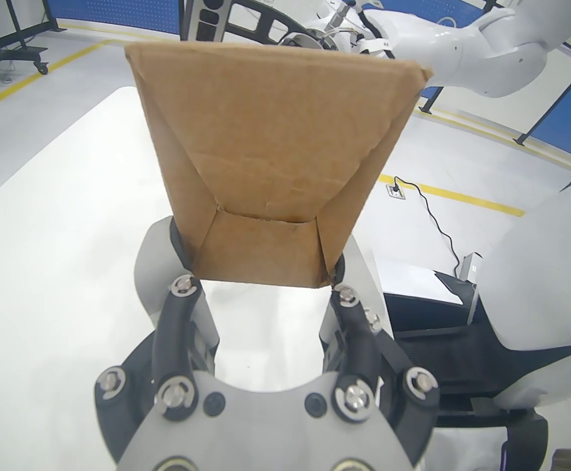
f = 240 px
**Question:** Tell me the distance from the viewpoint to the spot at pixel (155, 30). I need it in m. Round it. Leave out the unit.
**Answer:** 2.37

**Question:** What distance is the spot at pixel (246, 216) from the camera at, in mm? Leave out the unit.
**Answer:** 90

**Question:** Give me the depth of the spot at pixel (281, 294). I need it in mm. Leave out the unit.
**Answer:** 322

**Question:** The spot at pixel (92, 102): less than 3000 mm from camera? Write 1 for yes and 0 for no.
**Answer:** 1

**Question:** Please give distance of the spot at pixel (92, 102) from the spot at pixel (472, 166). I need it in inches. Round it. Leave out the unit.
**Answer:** 127

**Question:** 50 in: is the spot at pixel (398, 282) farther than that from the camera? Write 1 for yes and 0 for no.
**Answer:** 0

